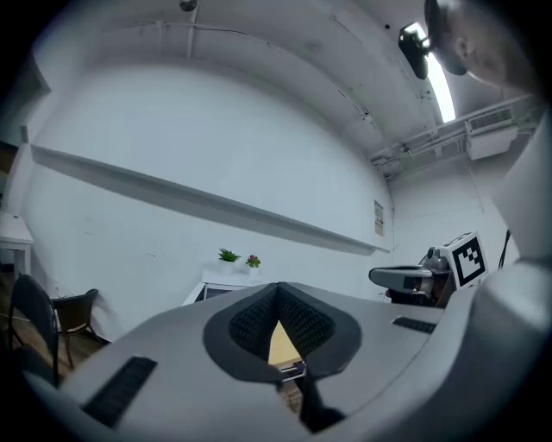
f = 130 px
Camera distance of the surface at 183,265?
77.7 centimeters
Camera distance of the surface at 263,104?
109.0 centimeters
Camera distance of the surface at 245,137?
94.6 centimeters
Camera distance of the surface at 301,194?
112.5 centimeters
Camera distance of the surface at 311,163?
125.1 centimeters
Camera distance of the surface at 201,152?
77.6 centimeters
